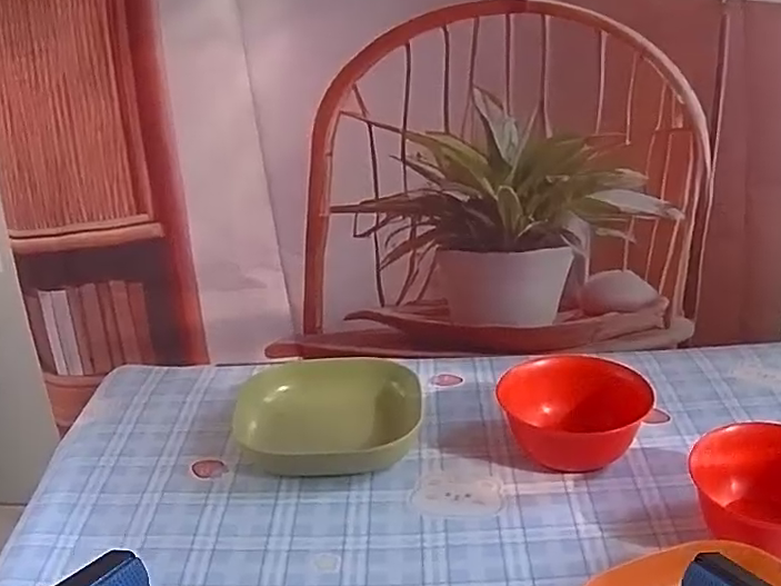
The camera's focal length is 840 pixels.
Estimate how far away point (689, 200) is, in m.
0.845
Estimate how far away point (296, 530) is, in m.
0.573
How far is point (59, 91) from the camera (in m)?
0.761
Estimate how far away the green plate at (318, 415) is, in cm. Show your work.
Actual span ~ 15.1 cm
Opposite edges: (233, 416), (421, 416)
Span in pixels = 421 - 233 = 188 px
Distance from the camera = focal length * actual span / span in pixels = 840 * 15.1 / 188 = 67.5 cm
